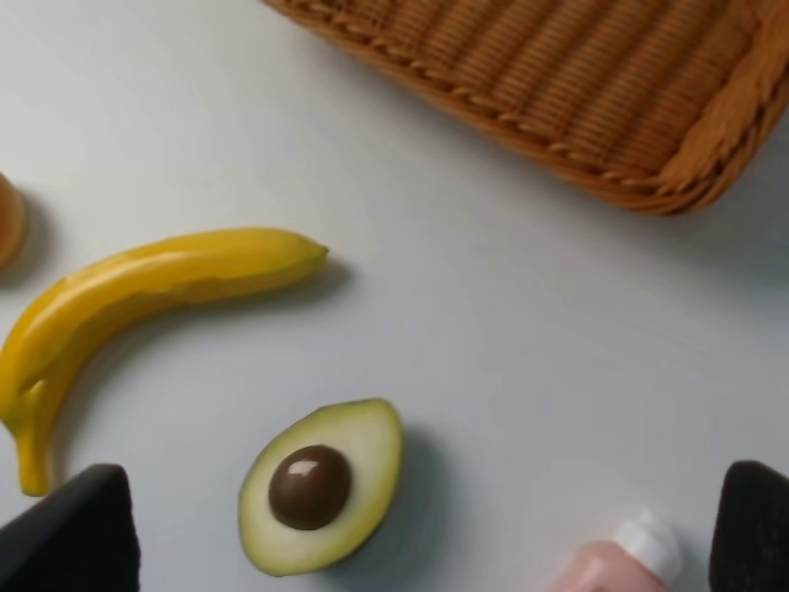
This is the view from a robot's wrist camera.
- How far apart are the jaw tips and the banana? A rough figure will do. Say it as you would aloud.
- Two hundred sixty-eight millimetres
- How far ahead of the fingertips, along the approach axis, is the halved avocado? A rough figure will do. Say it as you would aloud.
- One hundred sixty-seven millimetres
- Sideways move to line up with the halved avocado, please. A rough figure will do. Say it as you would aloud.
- Thirty-three millimetres left
